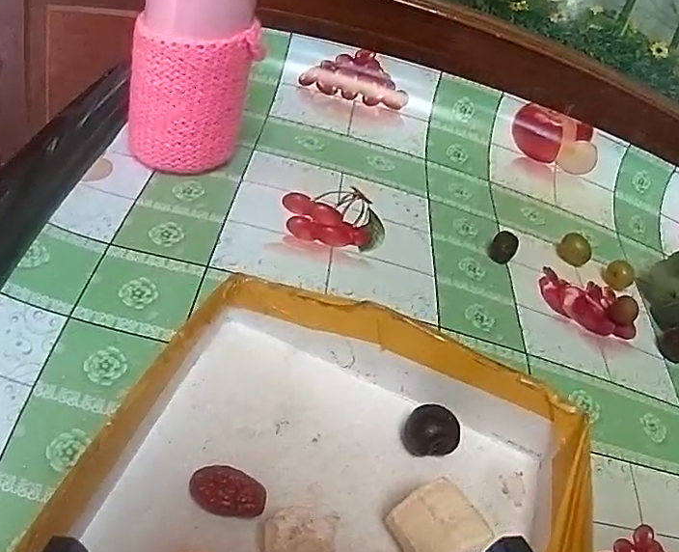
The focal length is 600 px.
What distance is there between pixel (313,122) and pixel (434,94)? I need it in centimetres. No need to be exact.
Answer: 11 centimetres.
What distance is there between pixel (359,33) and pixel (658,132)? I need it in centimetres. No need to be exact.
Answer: 70 centimetres.
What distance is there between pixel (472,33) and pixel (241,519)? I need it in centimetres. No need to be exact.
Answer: 110 centimetres.
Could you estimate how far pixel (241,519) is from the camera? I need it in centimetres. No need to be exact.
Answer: 22 centimetres.
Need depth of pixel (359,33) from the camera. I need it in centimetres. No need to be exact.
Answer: 112 centimetres.
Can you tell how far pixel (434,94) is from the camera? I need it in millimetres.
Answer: 514 millimetres.
